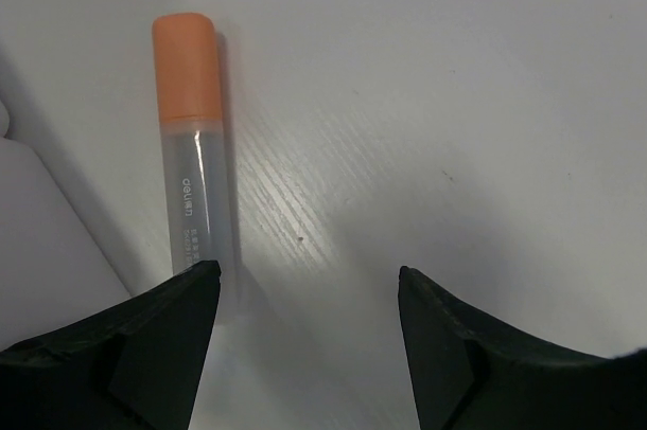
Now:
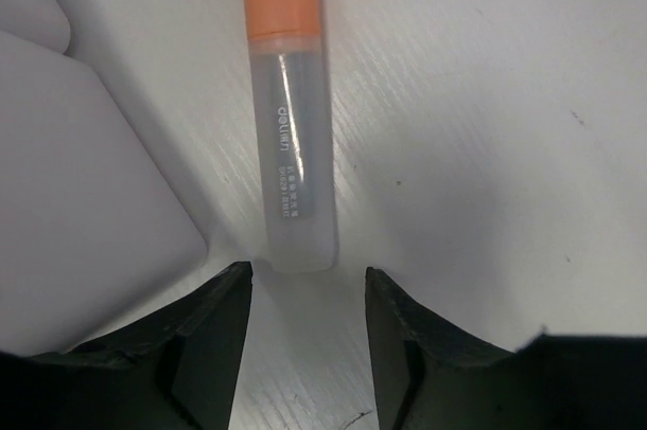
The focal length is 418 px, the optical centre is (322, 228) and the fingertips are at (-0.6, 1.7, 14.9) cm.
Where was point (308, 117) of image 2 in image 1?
[211, 186]
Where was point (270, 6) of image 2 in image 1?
[177, 96]
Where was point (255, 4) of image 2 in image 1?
[164, 95]
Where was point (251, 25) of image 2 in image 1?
[162, 111]
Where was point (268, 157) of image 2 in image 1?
[175, 222]
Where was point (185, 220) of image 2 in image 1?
[108, 280]
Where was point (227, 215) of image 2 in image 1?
[150, 273]
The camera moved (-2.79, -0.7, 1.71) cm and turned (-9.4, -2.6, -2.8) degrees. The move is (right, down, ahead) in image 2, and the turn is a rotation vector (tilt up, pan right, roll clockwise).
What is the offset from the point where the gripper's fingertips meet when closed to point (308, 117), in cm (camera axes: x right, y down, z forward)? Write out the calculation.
Match in image 1: (211, 186)
Lens distortion: small
Corrected for the turn = (211, 186) rotated by (9.4, 2.6, 2.8) degrees = (232, 111)
Shift in x = 232 - 308 = -76 px
Pixels from centre = 232 - 322 = -90 px
Depth = (focal length * move right - pixels from centre * move ahead) / shift = (418 * (-2.79) - (-90) * 1.71) / (-76) = (-1166.22 - (-153.9)) / (-76) = -1012.32 / (-76) = 13.3 cm
Right of the camera = (x - centre x) * depth / focal length = (308 - 322) * 13.3 / 418 = -0.4 cm
Down from the camera = (y - centre y) * depth / focal length = (117 - 228) * 13.3 / 418 = -3.5 cm
Offset = (right, down, depth) - fingertips = (-0.4, -3.5, 13.3) - (-0.6, 1.7, 14.9) = (0.2, -5.2, -1.6) cm
Would the fingertips close on that exact spot? no
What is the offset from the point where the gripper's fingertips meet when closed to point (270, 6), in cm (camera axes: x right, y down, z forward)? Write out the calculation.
Match in image 1: (177, 96)
Lens distortion: small
Corrected for the turn = (177, 96) rotated by (9.4, 2.6, 2.8) degrees = (197, 11)
Shift in x = 197 - 270 = -73 px
Pixels from centre = 197 - 322 = -125 px
Depth = (focal length * move right - pixels from centre * move ahead) / shift = (418 * (-2.79) - (-125) * 1.71) / (-73) = (-1166.22 - (-213.75)) / (-73) = -952.47 / (-73) = 13.0 cm
Right of the camera = (x - centre x) * depth / focal length = (270 - 322) * 13.0 / 418 = -1.6 cm
Down from the camera = (y - centre y) * depth / focal length = (6 - 228) * 13.0 / 418 = -6.9 cm
Offset = (right, down, depth) - fingertips = (-1.6, -6.9, 13.0) - (-0.6, 1.7, 14.9) = (-1.0, -8.6, -1.9) cm
Would the fingertips close on that exact spot? no
